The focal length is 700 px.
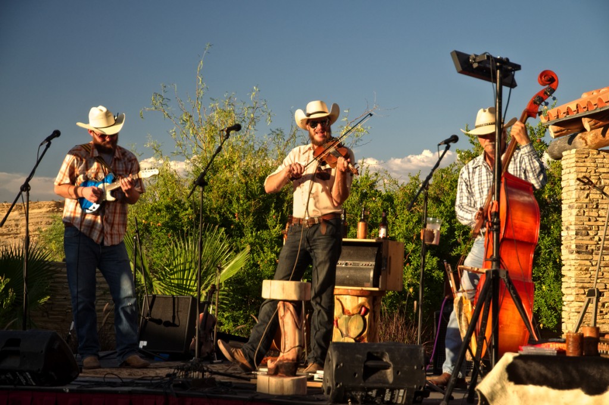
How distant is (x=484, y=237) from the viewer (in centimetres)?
469

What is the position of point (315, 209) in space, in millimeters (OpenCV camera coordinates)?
(80, 49, 4937)

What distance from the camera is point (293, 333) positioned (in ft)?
14.5

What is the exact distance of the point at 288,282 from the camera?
438 centimetres

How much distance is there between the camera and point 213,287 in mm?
6801

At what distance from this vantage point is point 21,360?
12.8ft

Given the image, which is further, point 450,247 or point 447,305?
point 450,247

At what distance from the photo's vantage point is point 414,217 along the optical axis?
9.84 metres

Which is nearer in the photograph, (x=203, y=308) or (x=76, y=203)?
(x=76, y=203)

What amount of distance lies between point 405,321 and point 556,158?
12.1 ft

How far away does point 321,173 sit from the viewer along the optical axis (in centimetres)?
496

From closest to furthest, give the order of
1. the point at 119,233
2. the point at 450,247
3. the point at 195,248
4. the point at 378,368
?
the point at 378,368, the point at 119,233, the point at 195,248, the point at 450,247

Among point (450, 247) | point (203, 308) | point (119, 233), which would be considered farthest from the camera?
point (450, 247)

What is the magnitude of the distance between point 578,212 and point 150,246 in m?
6.15

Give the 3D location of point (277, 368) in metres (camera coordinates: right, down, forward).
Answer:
(-0.16, 0.97, 4.07)

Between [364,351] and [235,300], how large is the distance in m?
5.51

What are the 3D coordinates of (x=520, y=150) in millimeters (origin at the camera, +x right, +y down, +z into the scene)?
(1519, -366, 4890)

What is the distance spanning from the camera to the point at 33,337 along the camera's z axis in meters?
3.98

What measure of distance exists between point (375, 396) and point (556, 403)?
88cm

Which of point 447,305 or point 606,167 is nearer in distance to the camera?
point 447,305

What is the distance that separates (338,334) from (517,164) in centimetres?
241

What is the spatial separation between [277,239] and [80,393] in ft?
18.5

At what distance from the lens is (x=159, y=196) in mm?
10040
